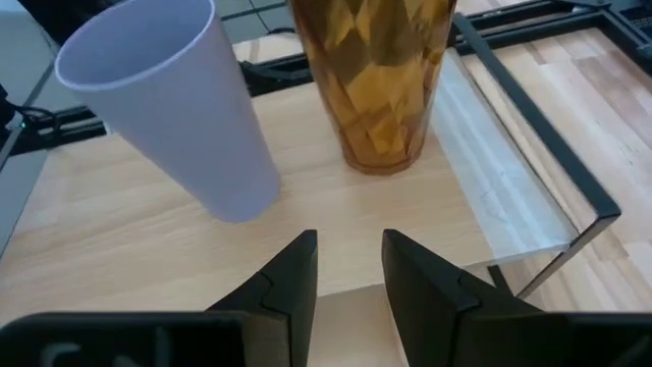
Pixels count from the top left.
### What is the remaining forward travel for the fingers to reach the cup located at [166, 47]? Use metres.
0.102m.

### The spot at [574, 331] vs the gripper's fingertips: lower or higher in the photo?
Lower.

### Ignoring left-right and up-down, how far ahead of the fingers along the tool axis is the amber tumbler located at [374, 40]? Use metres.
0.068m.

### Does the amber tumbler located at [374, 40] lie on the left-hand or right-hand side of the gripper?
Right.

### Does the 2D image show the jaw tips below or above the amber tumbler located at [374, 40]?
Below.

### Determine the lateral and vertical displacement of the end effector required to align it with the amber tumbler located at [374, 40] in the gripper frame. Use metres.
0.013m to the right and 0.065m up.

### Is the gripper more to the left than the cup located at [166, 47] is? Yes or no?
No.

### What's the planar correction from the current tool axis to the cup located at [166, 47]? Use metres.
0.098m to the left and 0.064m up.

